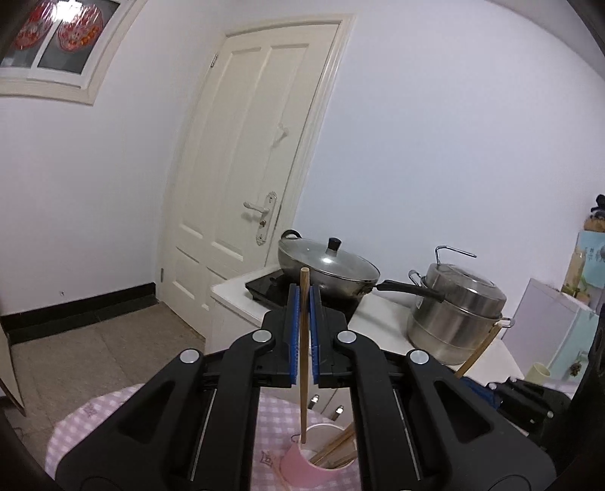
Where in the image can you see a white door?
[250, 189]

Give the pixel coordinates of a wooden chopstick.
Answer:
[303, 359]

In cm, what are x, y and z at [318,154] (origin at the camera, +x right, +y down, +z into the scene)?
(5.9, -33.1, 95.0)

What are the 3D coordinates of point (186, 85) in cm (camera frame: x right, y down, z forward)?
(-77.7, -97.6, 117.5)

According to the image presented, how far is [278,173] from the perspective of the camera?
102.4 centimetres

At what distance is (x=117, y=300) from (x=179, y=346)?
58.9cm

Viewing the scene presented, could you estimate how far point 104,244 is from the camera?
41.31 inches

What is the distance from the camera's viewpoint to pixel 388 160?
0.837 meters

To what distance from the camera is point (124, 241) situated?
119.0 cm

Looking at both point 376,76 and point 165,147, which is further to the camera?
point 165,147

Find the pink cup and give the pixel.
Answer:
(303, 463)

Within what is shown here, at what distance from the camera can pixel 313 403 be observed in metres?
0.462

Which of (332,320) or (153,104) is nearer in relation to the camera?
(332,320)

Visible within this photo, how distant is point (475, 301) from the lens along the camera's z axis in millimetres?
438

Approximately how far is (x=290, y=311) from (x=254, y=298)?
21.25 inches

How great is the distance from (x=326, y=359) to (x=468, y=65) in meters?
1.205

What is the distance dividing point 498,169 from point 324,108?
0.779 meters

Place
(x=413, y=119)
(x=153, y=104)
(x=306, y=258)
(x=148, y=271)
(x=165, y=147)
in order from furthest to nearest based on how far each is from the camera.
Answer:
(x=148, y=271) → (x=165, y=147) → (x=153, y=104) → (x=413, y=119) → (x=306, y=258)

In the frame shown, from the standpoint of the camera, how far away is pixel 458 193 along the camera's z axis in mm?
737

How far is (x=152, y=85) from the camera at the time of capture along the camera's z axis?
38.08 inches
